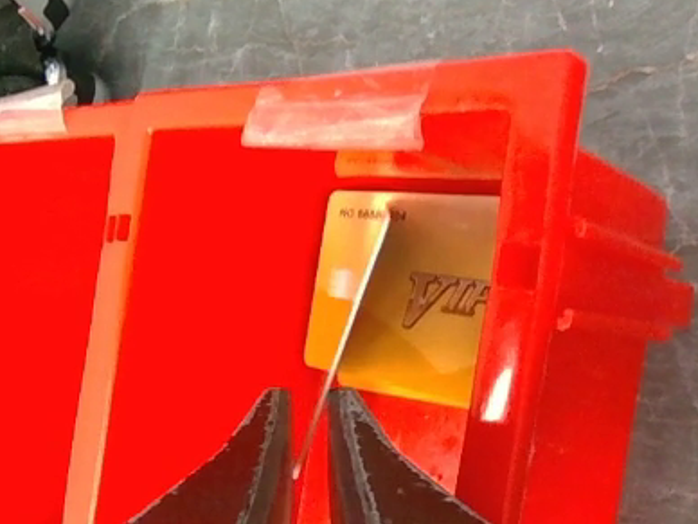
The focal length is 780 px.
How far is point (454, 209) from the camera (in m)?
0.211
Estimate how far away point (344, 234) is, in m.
0.233
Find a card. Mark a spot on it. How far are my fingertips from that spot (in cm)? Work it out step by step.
Where the fingertips would meet: pixel (310, 404), depth ≈ 14.9 cm
Card: pixel (412, 339), depth ≈ 21.5 cm
Ahead = object depth - fingertip depth = 21.5 - 14.9 = 6.6 cm
Right of the fingertips ≈ 2.8 cm
Down from the fingertips ≈ -1.0 cm
Straight-line distance = √(ahead² + right² + down²) = √(6.6² + 2.8² + (-1.0)²) = 7.2 cm
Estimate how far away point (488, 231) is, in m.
0.203
